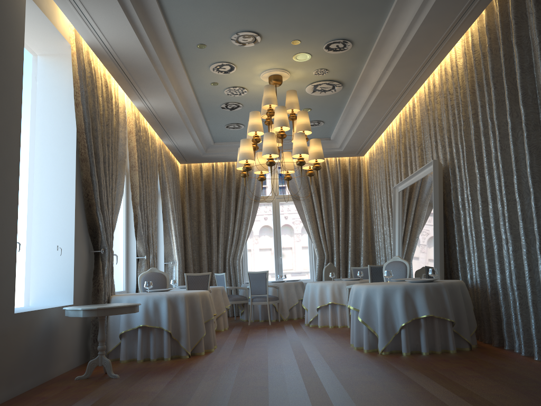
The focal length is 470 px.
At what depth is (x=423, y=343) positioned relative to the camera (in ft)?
18.3

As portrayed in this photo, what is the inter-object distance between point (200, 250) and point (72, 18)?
7.54 metres

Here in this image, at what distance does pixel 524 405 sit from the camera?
3390 mm

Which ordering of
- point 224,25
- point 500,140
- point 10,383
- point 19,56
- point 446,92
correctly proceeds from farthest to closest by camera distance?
point 446,92
point 224,25
point 500,140
point 19,56
point 10,383

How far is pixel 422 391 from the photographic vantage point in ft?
12.8

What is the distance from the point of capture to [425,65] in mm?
7157

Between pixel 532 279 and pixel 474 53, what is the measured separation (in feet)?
9.97

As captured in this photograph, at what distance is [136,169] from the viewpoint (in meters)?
8.36

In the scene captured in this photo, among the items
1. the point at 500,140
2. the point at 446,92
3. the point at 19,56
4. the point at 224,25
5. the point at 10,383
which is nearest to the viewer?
the point at 10,383

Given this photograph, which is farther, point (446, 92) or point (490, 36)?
point (446, 92)

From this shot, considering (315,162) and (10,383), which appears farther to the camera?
(315,162)

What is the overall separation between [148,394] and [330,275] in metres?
5.93

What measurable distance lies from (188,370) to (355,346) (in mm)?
2232

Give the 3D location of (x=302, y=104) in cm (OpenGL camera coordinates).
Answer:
(63, 195, -928)

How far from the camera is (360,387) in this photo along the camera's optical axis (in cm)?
412

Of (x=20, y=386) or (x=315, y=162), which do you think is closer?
(x=20, y=386)

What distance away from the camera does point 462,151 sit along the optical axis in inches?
265

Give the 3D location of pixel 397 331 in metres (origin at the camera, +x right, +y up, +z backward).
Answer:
(1.55, -1.58, -5.74)

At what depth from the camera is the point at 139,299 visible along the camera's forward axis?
20.0ft

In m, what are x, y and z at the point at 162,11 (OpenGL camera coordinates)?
(-1.34, 2.39, -5.84)

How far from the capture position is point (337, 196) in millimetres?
12690

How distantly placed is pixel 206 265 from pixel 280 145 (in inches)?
197

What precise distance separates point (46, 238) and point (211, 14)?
352 centimetres
